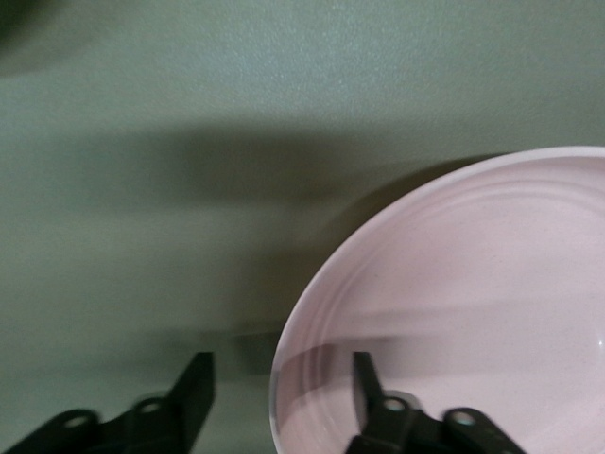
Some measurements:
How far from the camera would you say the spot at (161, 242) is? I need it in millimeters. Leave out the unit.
148
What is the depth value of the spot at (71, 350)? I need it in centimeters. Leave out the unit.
16.3
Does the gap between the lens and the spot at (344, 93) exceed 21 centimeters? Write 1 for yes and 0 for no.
0
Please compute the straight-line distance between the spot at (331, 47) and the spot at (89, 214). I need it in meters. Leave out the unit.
0.112
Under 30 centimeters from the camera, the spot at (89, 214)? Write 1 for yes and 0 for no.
1
